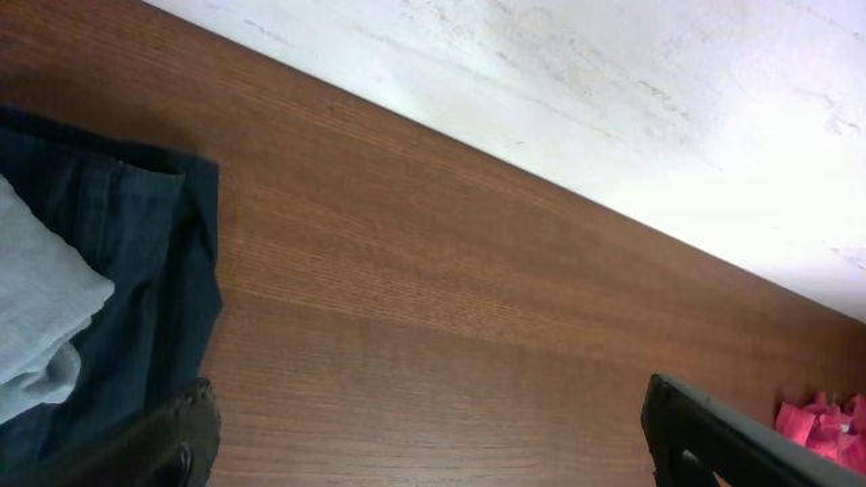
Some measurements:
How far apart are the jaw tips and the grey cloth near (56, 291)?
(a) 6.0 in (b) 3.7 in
a
